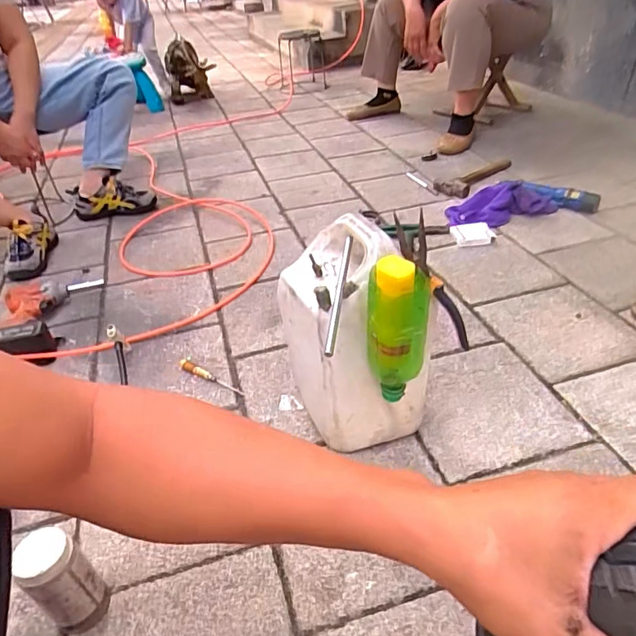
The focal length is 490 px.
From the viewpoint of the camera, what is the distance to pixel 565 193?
4.191 ft

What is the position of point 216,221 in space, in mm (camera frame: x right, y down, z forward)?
(-286, -270, 1371)

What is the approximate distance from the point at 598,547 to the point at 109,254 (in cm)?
127.5

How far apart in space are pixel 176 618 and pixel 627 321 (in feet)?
2.953

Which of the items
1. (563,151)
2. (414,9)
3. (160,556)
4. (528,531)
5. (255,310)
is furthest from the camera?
(414,9)

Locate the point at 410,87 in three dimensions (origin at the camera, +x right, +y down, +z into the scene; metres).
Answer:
(0.466, -1.155, 2.446)

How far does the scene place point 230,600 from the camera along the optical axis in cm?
57.6

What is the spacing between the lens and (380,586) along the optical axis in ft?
1.901

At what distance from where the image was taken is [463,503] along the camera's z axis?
279 millimetres

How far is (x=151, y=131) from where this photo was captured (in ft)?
7.197

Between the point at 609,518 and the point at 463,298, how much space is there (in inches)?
30.72

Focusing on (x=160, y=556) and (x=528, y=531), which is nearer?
(x=528, y=531)

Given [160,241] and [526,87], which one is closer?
[160,241]

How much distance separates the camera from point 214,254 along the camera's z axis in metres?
1.247

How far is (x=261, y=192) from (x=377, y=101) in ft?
2.643

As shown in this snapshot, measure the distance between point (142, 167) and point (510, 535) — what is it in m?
1.760

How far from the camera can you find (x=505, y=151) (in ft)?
5.207

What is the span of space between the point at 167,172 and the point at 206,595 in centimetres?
146.2

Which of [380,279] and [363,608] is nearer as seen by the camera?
[380,279]

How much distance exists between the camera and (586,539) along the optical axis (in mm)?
253

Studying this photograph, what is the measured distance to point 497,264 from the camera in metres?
1.106

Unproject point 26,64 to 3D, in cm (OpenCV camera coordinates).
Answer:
(-74.5, -64.9, 124.8)

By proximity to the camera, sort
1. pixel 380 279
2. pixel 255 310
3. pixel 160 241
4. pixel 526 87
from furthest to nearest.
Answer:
pixel 526 87 → pixel 160 241 → pixel 255 310 → pixel 380 279
